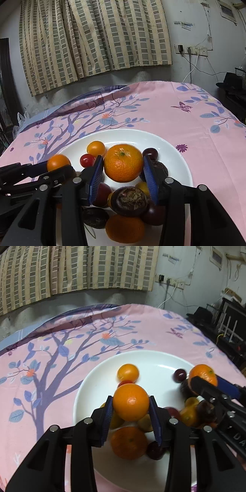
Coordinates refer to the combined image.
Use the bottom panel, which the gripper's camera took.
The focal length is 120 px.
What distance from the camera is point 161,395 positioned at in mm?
200

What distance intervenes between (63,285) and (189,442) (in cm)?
95.6

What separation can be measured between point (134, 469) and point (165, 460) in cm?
4.5

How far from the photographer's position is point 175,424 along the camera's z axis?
0.067m

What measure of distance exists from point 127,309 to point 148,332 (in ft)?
0.532

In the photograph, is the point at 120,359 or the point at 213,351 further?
the point at 213,351

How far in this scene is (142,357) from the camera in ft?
0.786

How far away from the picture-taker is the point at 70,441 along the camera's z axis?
0.064 metres

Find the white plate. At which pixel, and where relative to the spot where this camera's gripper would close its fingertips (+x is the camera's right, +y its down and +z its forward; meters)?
(87, 390), offset (-0.063, -0.005, 0.040)

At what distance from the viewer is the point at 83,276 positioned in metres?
0.566

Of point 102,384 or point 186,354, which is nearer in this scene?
point 102,384

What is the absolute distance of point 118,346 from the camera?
11.87 inches

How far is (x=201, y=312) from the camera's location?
33.33 inches

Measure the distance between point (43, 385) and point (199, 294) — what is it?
1481mm

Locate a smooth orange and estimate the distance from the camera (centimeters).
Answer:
[130, 404], 9.9 centimeters

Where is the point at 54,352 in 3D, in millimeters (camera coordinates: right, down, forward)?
(-184, -44, 270)

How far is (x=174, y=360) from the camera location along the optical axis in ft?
0.776

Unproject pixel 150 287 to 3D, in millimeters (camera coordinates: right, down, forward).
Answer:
(199, -613, 704)

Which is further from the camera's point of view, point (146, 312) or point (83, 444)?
point (146, 312)
